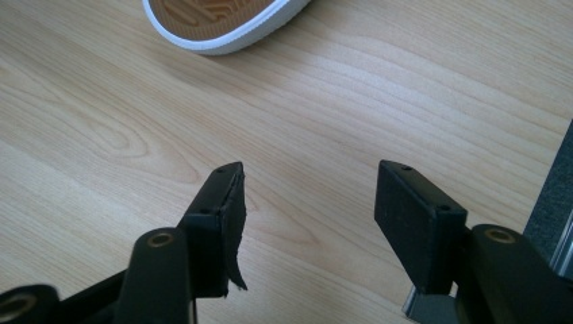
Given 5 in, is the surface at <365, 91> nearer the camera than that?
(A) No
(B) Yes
(A) No
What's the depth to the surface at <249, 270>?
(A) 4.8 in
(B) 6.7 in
(B) 6.7 in
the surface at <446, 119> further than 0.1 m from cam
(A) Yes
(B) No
(A) Yes
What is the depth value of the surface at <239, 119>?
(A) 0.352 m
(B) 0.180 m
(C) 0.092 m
(B) 0.180 m
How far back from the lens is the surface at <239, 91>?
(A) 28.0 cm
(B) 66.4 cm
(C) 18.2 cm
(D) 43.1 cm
(C) 18.2 cm
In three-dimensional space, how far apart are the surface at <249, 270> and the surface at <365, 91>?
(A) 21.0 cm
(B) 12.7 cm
(B) 12.7 cm
